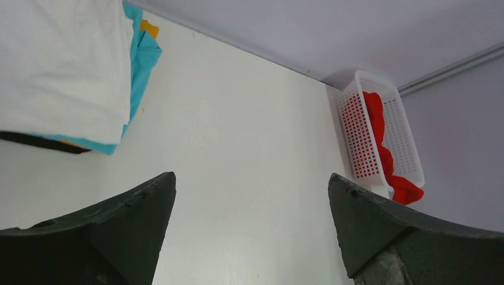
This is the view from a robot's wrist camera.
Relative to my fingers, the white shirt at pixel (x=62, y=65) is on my left.
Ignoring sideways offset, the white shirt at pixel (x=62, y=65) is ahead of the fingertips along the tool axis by 18 centimeters.
